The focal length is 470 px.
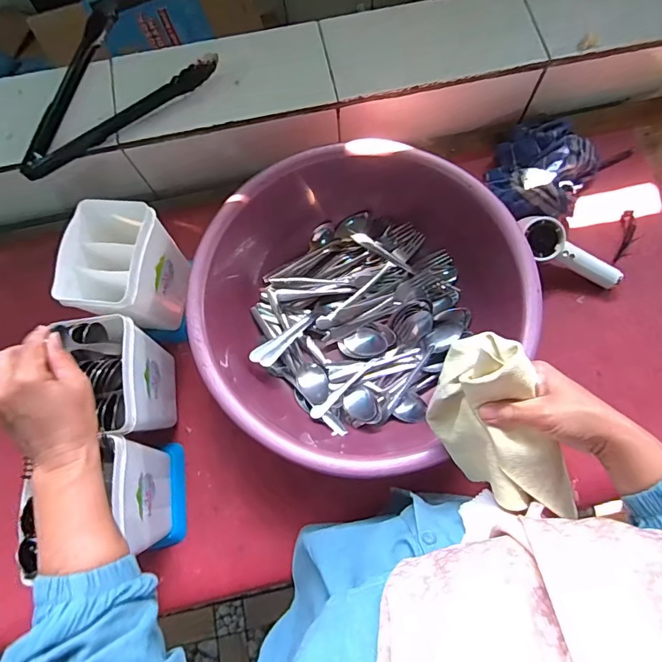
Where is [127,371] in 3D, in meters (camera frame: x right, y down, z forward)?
(-0.210, 0.042, 0.492)

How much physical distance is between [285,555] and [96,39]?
755 millimetres

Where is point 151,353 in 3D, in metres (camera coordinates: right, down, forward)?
(-0.212, 0.026, 0.564)

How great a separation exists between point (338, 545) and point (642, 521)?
26.5 cm

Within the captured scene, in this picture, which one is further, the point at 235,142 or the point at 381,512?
the point at 235,142

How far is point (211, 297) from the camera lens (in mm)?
575

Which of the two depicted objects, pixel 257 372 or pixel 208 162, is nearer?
pixel 257 372

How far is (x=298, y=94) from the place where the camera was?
629mm

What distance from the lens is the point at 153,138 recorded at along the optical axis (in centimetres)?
63.4

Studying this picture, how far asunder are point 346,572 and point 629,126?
79.0 centimetres

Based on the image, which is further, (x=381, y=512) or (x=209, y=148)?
(x=209, y=148)

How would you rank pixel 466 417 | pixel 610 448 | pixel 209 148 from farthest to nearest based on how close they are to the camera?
pixel 209 148 → pixel 466 417 → pixel 610 448

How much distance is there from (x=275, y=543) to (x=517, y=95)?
0.706 meters

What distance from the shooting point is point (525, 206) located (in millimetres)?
633

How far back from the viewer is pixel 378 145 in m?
0.581

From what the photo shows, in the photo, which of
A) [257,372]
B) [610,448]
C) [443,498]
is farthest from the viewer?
[257,372]

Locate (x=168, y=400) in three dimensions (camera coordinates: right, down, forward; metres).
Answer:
(-0.205, 0.087, 0.602)

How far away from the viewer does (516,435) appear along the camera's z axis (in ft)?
1.328

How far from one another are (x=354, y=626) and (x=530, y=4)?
80.8 cm

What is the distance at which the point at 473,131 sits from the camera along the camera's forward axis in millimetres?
716

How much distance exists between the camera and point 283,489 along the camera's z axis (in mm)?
601

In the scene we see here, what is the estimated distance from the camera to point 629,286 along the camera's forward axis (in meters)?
0.647

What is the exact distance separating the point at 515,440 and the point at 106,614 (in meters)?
0.333
